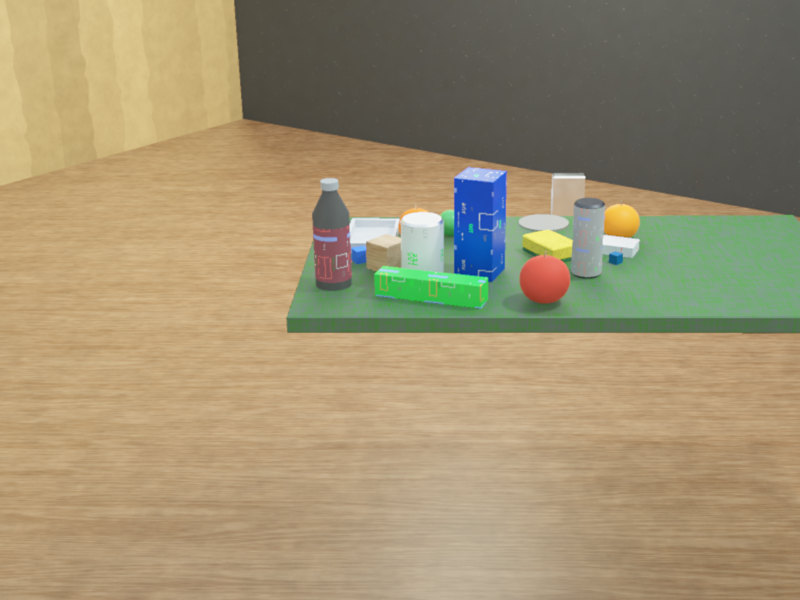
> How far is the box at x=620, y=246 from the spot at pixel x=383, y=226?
0.47 m.
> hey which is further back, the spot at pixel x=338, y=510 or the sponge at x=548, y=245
The spot at pixel x=338, y=510.
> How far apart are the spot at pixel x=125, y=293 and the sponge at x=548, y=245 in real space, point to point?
2.04 m.
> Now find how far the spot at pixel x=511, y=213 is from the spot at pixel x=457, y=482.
2.00 m.
